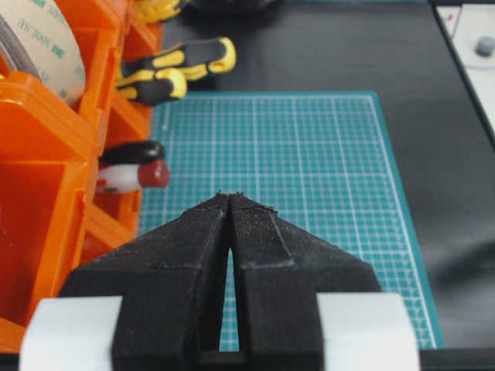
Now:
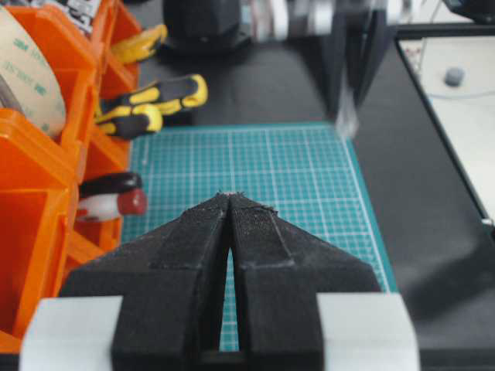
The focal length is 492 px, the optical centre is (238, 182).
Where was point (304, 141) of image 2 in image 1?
[332, 110]
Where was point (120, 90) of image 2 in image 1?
[142, 52]
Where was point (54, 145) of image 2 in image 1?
[73, 114]
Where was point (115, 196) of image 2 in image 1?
[136, 167]
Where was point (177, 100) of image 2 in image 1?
[203, 65]
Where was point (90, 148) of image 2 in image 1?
[110, 115]
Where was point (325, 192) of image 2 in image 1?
[352, 166]
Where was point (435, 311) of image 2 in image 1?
[463, 296]
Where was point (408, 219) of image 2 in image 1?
[440, 198]
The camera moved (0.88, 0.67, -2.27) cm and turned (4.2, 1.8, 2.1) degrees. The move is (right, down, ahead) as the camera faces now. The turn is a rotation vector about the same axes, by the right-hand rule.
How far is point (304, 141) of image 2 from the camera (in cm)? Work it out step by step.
In image 1: (332, 110)
Lens distortion: small
Corrected for the turn = (332, 110) rotated by (-4.2, -1.8, -2.1) degrees = (313, 144)
Shift in x = 313 - 304 = 9 px, too small to triangulate
Depth by eye ≈ 62.7 cm
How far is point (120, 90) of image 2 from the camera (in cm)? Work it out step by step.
In image 1: (142, 52)
Lens distortion: small
Corrected for the turn = (142, 52) rotated by (-4.2, -1.8, -2.1) degrees = (124, 93)
Shift in x = 124 - 120 = 4 px, too small to triangulate
Depth by eye ≈ 45.4 cm
